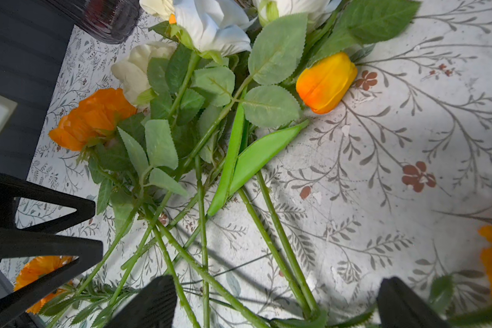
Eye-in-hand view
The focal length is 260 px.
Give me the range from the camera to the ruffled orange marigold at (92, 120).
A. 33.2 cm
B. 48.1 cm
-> A
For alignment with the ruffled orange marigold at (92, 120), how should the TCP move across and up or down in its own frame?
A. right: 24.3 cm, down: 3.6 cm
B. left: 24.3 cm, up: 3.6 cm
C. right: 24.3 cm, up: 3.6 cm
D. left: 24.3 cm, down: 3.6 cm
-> D
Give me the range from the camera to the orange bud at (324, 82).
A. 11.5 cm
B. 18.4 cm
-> B
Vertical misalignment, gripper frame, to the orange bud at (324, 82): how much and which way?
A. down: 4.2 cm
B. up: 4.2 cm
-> B
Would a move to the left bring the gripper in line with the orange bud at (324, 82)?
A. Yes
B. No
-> B
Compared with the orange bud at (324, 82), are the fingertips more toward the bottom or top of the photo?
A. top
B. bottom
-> B
